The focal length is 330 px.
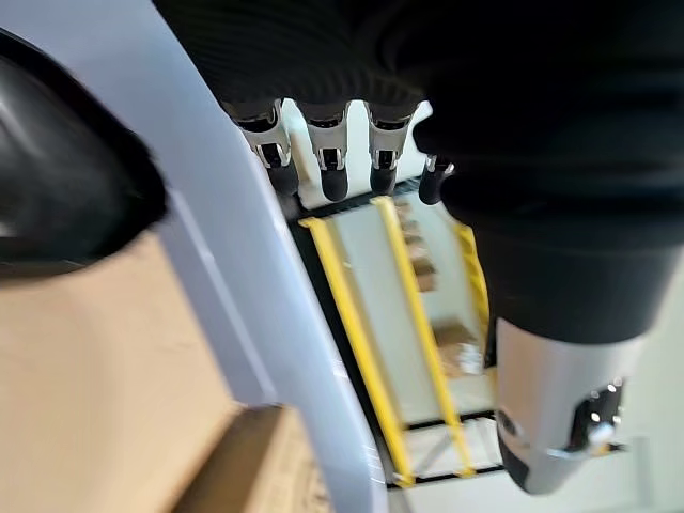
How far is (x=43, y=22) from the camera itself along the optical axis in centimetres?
22.6

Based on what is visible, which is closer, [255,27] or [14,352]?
[255,27]

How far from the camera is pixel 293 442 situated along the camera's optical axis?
253 millimetres

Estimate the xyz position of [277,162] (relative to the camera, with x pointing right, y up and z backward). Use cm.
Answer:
(-3.2, 4.9, -14.6)

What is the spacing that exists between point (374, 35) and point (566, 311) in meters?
0.060

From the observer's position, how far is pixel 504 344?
0.250ft

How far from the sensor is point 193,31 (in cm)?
6.7

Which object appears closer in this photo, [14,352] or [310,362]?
[14,352]

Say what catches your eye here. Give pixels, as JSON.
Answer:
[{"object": "box wall", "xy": [230, 310]}]

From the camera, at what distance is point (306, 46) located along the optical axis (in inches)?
2.60

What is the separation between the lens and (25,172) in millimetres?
152

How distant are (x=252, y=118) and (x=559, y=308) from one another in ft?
0.342

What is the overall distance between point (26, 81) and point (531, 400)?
0.808 feet

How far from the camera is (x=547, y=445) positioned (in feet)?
0.263

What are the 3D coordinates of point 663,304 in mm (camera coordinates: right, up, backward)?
(57, -5, -60)

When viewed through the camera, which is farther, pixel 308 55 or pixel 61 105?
pixel 61 105

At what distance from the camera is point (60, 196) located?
0.163 m

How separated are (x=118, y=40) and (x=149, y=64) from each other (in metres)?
0.025
